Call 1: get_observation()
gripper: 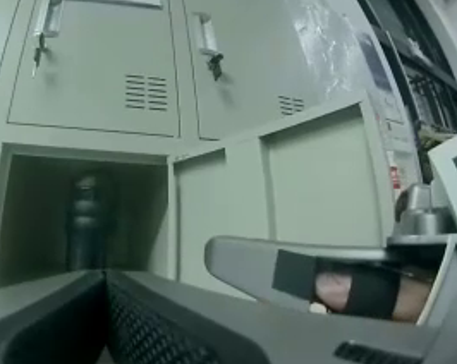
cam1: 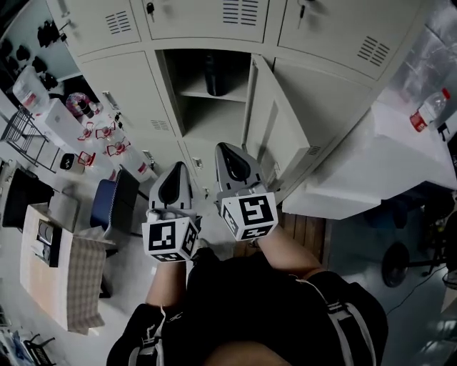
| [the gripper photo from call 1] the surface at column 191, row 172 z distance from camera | 0.378 m |
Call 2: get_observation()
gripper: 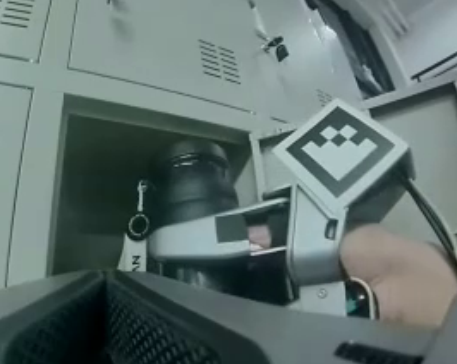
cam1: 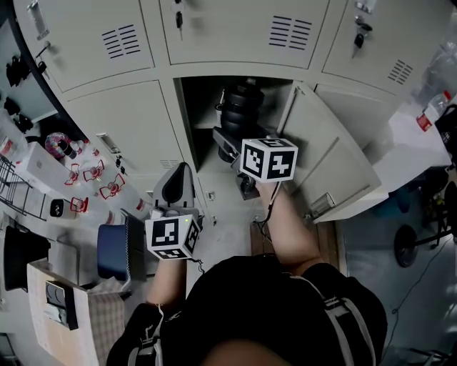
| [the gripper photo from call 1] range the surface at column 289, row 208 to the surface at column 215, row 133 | 0.201 m |
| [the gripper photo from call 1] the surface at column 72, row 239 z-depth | 0.354 m |
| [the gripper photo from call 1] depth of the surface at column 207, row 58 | 0.466 m |
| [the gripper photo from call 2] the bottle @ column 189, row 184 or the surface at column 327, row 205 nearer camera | the surface at column 327, row 205 |
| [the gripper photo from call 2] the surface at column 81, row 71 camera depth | 0.221 m |
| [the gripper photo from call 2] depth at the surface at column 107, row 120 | 0.254 m |
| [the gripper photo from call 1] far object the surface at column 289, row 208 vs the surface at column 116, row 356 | the surface at column 289, row 208 |
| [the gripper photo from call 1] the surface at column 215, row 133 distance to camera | 0.439 m |
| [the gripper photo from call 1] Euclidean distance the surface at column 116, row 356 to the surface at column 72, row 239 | 0.323 m |
